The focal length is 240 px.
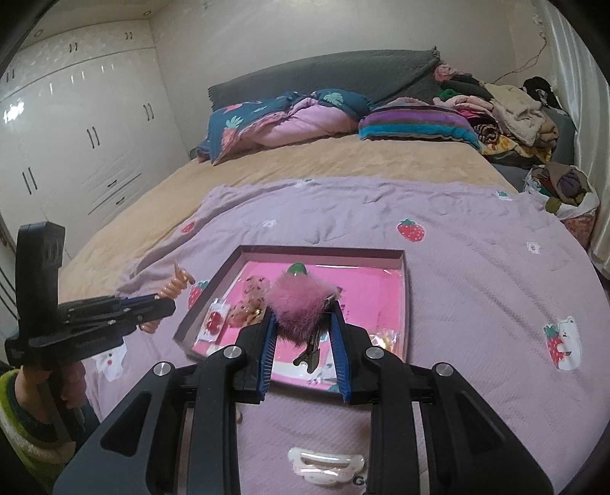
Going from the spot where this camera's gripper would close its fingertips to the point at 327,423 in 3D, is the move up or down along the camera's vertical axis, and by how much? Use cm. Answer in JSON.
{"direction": "down", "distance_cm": 15.2}

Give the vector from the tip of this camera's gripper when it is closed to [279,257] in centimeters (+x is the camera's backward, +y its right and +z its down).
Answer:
(-30.0, -4.4, -2.3)

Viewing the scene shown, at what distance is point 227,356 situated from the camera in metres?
0.075

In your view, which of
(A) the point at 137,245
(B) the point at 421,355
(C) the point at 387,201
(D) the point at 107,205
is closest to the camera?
(B) the point at 421,355

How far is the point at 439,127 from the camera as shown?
85.9 centimetres

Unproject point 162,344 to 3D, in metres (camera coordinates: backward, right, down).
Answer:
(-0.324, -0.239, 0.159)

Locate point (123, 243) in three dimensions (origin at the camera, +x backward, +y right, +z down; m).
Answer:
(-0.721, -0.703, -0.028)

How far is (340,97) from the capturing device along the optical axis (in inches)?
42.07

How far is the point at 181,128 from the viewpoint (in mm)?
2365

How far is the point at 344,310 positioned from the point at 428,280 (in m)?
0.140

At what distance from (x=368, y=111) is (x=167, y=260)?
1.215 m

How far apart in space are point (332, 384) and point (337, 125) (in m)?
1.252

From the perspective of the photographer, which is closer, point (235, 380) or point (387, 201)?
point (235, 380)

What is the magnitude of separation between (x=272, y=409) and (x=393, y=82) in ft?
6.860

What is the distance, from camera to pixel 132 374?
280mm

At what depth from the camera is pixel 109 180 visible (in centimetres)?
165.0

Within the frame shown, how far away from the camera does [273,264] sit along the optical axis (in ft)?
1.430

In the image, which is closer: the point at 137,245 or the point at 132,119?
the point at 137,245

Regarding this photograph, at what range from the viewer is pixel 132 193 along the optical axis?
6.322ft

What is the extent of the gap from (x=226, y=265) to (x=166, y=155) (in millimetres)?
2651

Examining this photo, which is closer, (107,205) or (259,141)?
(259,141)

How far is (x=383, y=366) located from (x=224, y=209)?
0.652 meters

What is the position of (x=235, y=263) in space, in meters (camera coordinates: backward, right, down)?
(-0.432, -0.127, 0.025)

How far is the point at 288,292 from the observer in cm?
11.1

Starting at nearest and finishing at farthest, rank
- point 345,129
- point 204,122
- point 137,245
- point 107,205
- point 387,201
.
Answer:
point 387,201
point 137,245
point 345,129
point 107,205
point 204,122

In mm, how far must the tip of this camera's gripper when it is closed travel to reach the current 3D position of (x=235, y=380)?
66

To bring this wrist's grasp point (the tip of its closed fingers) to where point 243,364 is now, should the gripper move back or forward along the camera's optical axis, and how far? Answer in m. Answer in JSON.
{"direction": "back", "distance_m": 0.055}
